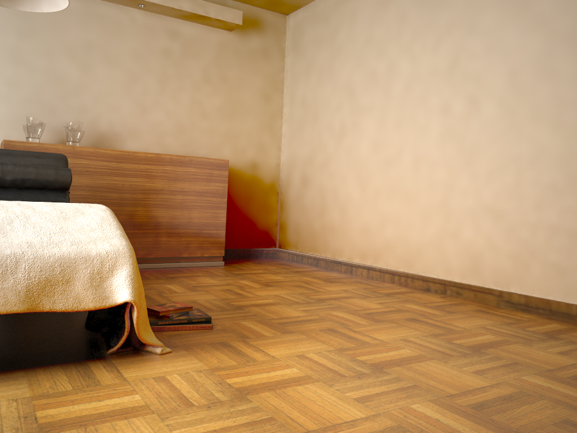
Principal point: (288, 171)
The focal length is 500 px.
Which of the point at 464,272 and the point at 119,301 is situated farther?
the point at 464,272

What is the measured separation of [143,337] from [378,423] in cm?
86

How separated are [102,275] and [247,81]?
135 inches

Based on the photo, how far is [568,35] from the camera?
265cm

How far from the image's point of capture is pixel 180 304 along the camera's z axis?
2.23 m

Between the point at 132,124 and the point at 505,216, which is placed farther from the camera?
the point at 132,124

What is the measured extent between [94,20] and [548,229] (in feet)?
12.0

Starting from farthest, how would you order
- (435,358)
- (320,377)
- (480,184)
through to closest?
1. (480,184)
2. (435,358)
3. (320,377)

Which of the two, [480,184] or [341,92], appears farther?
[341,92]

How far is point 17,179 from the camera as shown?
271cm

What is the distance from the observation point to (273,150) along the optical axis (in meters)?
4.99

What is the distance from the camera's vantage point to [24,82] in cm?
382

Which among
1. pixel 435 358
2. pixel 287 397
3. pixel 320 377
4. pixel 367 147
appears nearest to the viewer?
pixel 287 397

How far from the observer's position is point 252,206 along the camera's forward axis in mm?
4843

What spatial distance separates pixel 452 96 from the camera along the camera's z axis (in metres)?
3.27

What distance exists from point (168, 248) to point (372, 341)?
2.29 metres

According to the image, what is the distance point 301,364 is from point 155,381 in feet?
1.62

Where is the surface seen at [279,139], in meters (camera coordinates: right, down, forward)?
(-0.09, -0.32, 5.03)

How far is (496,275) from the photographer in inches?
115

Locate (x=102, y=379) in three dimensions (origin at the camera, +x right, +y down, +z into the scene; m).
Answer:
(-0.55, 0.62, 1.49)

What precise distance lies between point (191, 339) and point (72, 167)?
6.90 ft

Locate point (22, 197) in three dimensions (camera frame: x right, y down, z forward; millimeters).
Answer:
(-1461, 139, 2731)

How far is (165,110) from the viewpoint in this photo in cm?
440
